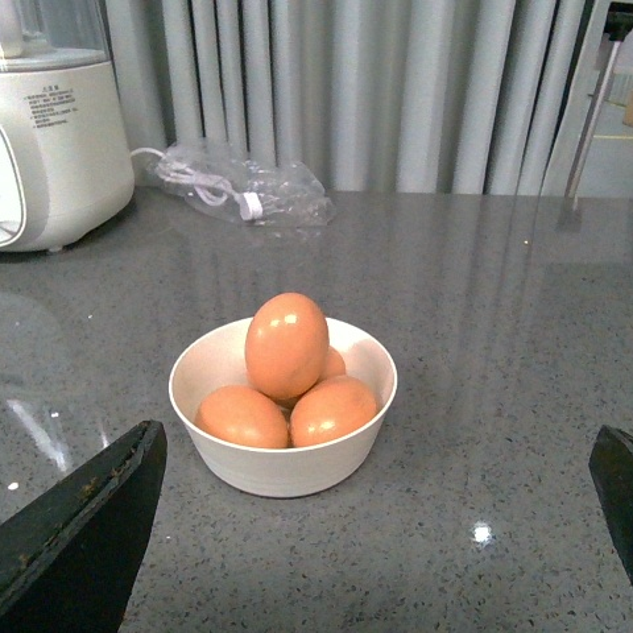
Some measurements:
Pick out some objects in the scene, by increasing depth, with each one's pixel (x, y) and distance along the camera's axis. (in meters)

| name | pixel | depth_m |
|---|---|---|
| brown egg | [238, 414] | 0.256 |
| brown egg | [338, 406] | 0.259 |
| brown egg | [286, 340] | 0.262 |
| brown egg | [334, 365] | 0.302 |
| white bowl | [215, 360] | 0.304 |
| white power cable | [215, 190] | 0.636 |
| clear plastic bag | [219, 182] | 0.642 |

